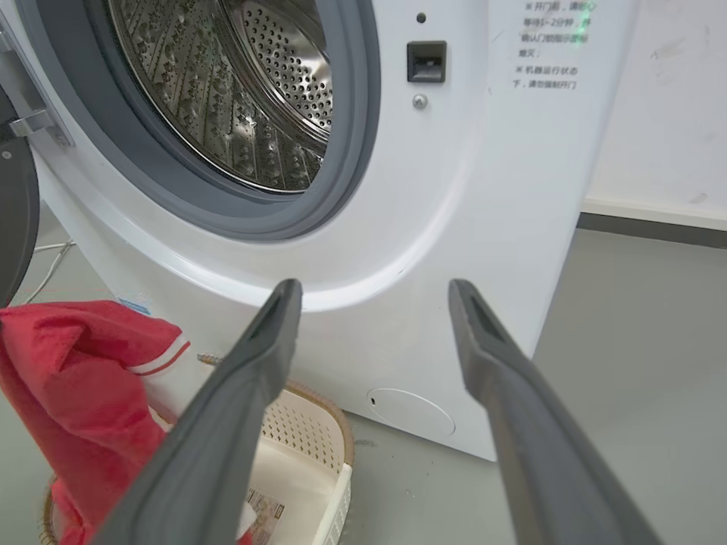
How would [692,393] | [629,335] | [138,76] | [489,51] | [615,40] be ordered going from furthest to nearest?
[629,335], [692,393], [138,76], [489,51], [615,40]

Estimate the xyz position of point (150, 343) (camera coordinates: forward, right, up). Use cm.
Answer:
(25.4, -14.6, -4.8)

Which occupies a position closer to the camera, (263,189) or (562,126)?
(562,126)

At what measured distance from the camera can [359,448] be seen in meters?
0.530

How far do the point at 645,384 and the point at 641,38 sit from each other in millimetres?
562

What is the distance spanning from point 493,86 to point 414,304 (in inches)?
7.31

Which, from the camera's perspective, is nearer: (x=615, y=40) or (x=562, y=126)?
(x=615, y=40)

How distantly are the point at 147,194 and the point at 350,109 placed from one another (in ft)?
0.929

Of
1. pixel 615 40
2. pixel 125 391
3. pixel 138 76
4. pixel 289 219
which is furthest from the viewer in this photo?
pixel 138 76

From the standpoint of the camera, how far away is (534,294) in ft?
0.883

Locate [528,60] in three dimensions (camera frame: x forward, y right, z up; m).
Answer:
(0.178, 0.081, 0.105)

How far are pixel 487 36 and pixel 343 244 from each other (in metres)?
0.203

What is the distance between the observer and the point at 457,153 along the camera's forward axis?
236 millimetres

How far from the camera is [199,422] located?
0.220 feet

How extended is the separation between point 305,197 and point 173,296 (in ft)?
0.995

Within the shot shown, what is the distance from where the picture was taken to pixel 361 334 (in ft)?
1.279

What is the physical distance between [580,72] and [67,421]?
33.6 centimetres

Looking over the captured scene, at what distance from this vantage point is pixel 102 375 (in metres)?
0.229

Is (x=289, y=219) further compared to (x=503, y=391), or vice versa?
(x=289, y=219)

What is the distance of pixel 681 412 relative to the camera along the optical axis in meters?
0.505

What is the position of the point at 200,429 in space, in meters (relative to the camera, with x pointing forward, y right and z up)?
(0.066, -0.029, -0.028)

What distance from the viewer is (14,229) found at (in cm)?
39.2

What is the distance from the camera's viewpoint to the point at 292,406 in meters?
0.460
